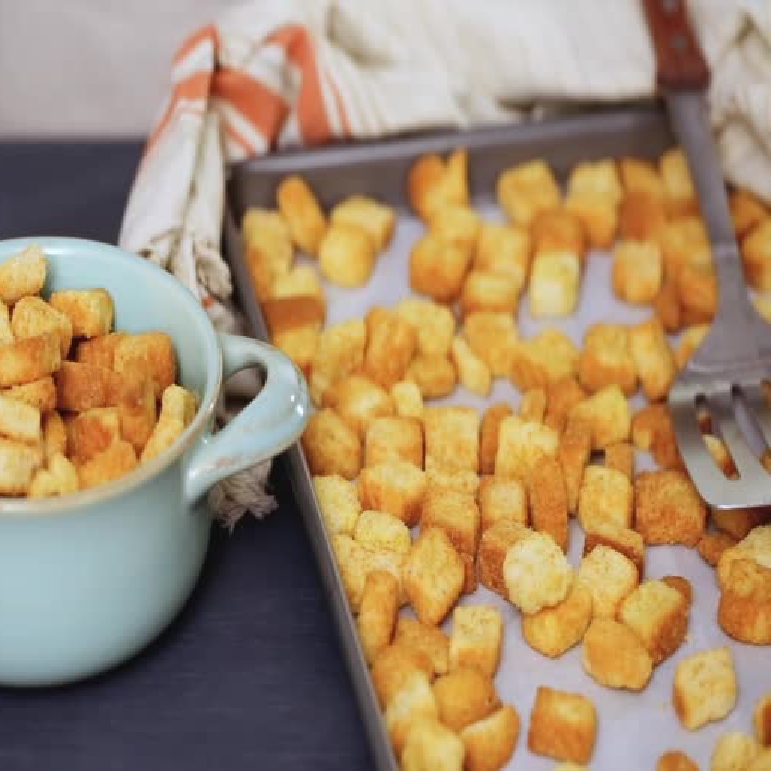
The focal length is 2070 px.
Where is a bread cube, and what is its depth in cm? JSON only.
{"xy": [432, 576], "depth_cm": 55.3}
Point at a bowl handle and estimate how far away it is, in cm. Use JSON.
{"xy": [254, 420], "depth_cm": 52.6}
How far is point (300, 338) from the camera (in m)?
0.633
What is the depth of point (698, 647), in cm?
55.5
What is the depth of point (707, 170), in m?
0.665
